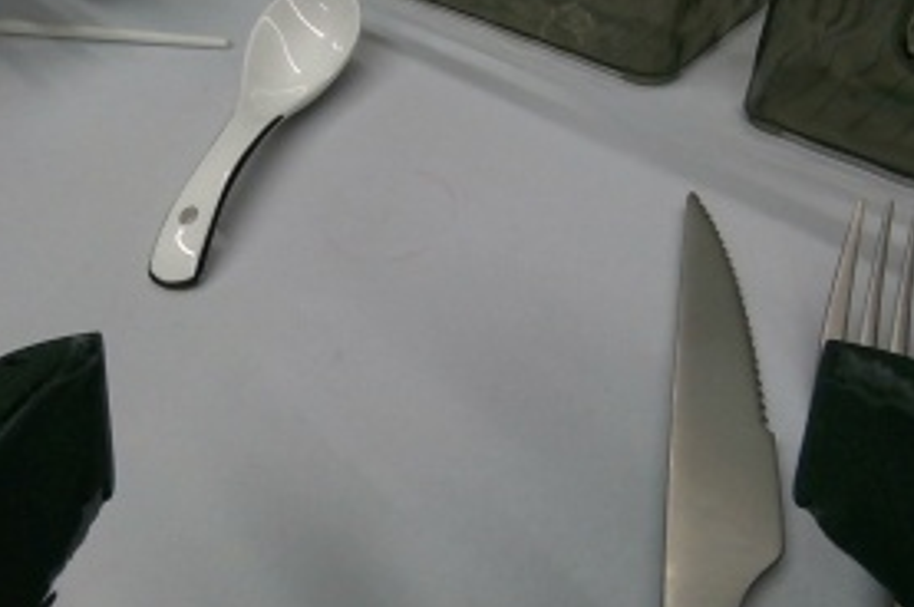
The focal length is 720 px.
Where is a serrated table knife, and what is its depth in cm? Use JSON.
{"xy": [720, 466], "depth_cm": 14.2}
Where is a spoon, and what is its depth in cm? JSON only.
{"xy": [305, 34], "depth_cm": 25.5}
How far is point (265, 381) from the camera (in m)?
0.18
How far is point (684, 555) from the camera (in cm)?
13.3
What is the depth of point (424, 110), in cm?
23.9
